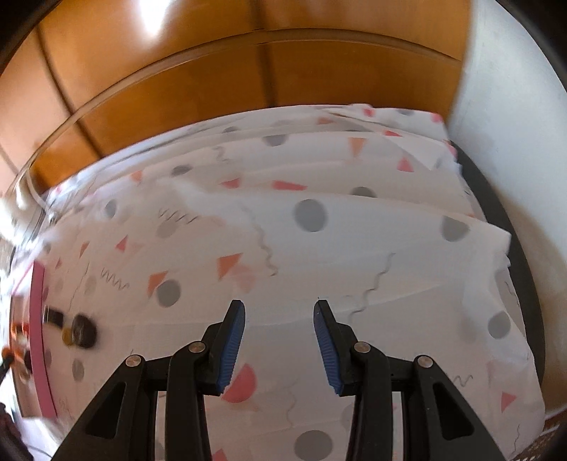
Tell me if pixel 282,390 is nearer to the camera than 0.08 metres. Write 1 for yes and 0 for no.

0

Out of pixel 379,129 and pixel 137,154, which is closer in? Reply in plain English.

That would be pixel 379,129.

Measure pixel 137,154 to pixel 393,260, straight line. In m, please. Reply in plain English.

That's roughly 0.436 metres.

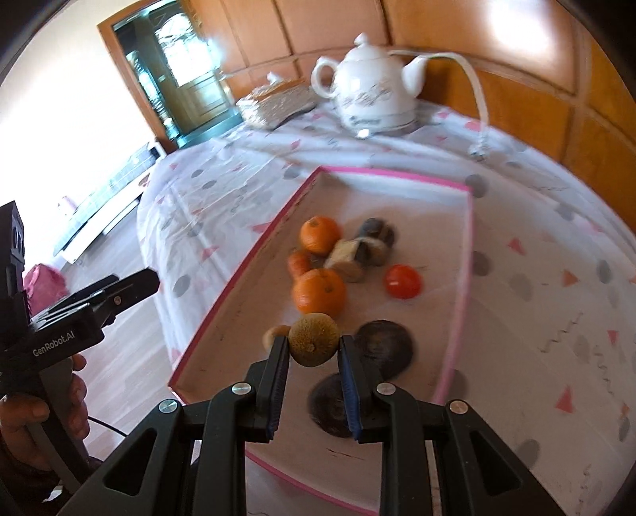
Tell me if pixel 297,331 is nearer to the camera than 0.07 metres. Write 1 for yes and 0 for no.

0

Out of pixel 500,171 and pixel 295,258, which is closer in? Reply in plain English.

That would be pixel 295,258.

Measure pixel 153,139 to pixel 264,109, straight line. In m, please. Reply in plain English.

That's roughly 2.274 metres.

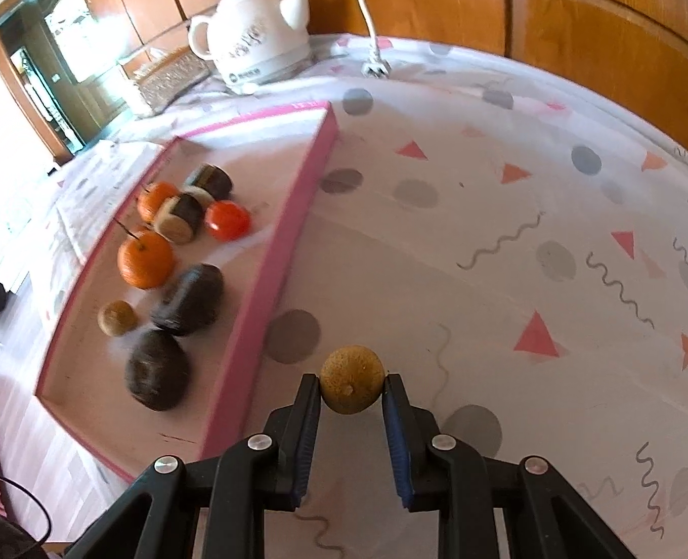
Tell me if pixel 511,336 is nearer to the camera than 0.07 metres. Write 1 for yes and 0 for no.

0

Out of pixel 271,124 and pixel 222,67, which is closer in? Reply in plain English.

That would be pixel 271,124.

Measure pixel 222,67 to pixel 376,122, straight line. In m, please. Reply in plain English.

That's roughly 0.298 metres.

